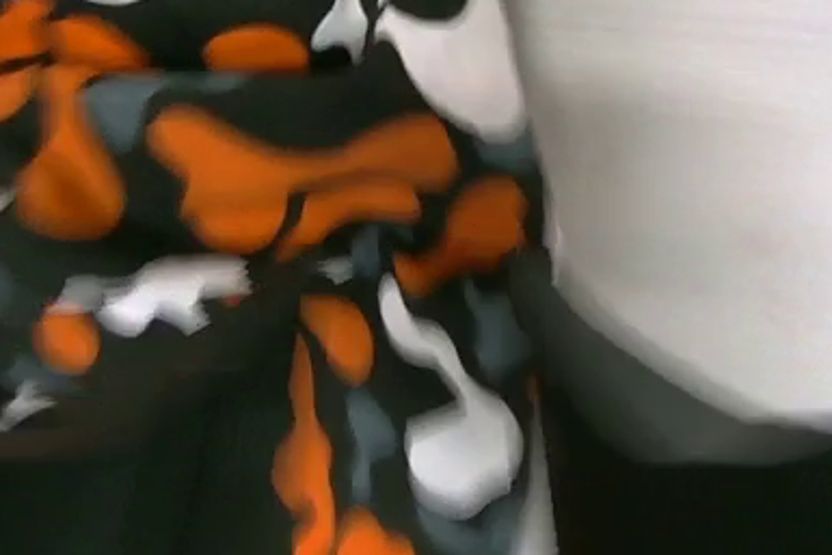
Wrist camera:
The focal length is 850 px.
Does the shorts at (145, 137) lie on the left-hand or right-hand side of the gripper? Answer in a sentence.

I'd say left.

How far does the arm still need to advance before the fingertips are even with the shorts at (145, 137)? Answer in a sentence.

It's 4.2 cm.

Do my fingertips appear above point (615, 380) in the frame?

Yes.

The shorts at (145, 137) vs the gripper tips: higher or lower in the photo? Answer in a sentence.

In the photo, the shorts at (145, 137) appears higher than the gripper tips.

